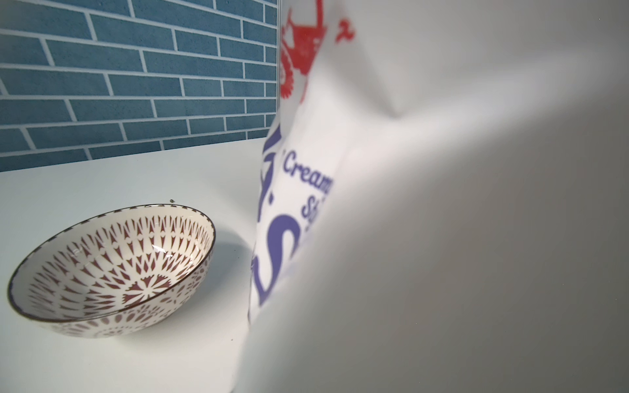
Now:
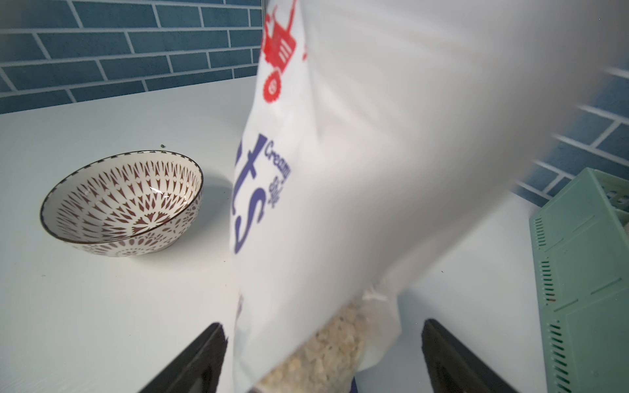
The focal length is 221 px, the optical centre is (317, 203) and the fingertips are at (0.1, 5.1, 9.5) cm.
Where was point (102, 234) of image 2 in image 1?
[84, 304]
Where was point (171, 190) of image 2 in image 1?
[176, 248]
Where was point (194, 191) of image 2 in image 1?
[203, 249]
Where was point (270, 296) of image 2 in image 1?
out of view
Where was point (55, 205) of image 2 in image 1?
[33, 269]
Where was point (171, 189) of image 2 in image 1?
[176, 247]
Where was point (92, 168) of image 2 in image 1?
[90, 223]
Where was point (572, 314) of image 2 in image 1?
out of view
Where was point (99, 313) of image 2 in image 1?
out of view
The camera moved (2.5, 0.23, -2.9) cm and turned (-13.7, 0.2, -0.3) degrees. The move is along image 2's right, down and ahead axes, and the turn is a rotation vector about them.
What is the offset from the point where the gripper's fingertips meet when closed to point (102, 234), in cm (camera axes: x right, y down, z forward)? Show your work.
In image 1: (84, 304)
Lens distortion: small, but non-square pixels can throw off triangulation
Depth by eye ≈ 20.6 cm
Right of the camera ≈ -20.2 cm
Down from the camera ≈ 2.7 cm
From the fingertips = (right, down, depth) − fingertips = (-20.2, 2.7, 20.6) − (0.1, 5.1, 9.5) = (-20.3, -2.4, 11.1) cm
Between the fingers? no
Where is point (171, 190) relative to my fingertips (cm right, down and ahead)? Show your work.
In image 1: (176, 248)
Lens distortion: small
With the camera's turn undone = (176, 248) rotated by (13.7, -0.2, 0.3) degrees = (178, 194)
Parallax in x = 178 − 171 = 7 px, too small to triangulate
Depth by eye ≈ 24.8 cm
Right of the camera = (x − centre x) × depth / focal length = (171 − 317) × 24.8 / 221 = -16.4 cm
Down from the camera = (y − centre y) × depth / focal length = (190 − 203) × 24.8 / 221 = -1.5 cm
From the fingertips = (right, down, depth) − fingertips = (-16.4, -1.5, 24.8) − (0.1, 5.1, 9.5) = (-16.5, -6.6, 15.3) cm
Between the fingers? no
